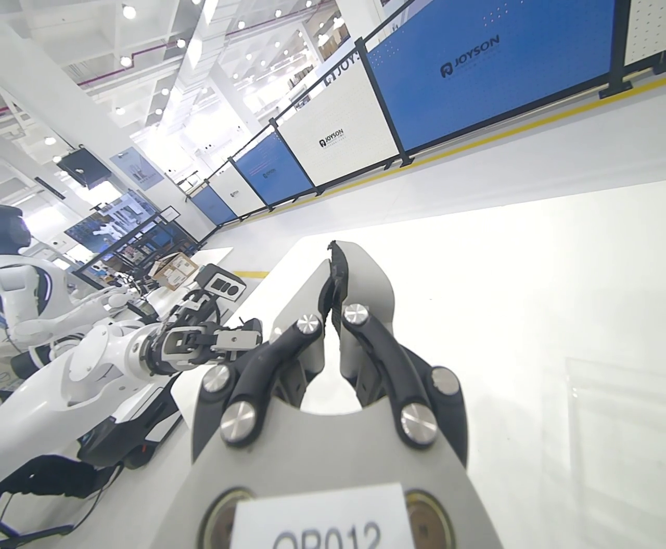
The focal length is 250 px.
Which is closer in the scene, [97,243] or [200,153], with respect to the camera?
[97,243]

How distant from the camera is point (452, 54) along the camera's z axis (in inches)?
67.56

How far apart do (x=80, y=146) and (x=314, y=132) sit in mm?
4313

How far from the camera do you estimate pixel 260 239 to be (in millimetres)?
3229

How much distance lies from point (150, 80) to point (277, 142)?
4069 mm

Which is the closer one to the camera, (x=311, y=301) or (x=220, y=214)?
(x=311, y=301)

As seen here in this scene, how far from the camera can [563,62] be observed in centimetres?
151.8

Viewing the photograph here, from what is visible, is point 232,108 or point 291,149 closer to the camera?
point 291,149

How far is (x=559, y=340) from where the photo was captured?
250 millimetres

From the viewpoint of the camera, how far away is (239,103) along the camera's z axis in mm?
5425

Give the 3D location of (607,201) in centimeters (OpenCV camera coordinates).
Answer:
(37.3, -8.3, 32.5)

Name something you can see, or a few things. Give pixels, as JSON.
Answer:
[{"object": "clear plastic sheet", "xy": [615, 399]}]

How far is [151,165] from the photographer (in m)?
4.50

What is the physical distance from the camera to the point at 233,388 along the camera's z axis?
0.230ft

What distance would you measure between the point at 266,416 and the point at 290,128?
3.20 meters

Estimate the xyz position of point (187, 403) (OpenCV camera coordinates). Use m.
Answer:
(-0.328, 0.309, 0.503)

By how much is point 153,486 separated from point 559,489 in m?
1.98

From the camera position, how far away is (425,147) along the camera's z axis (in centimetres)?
228.4
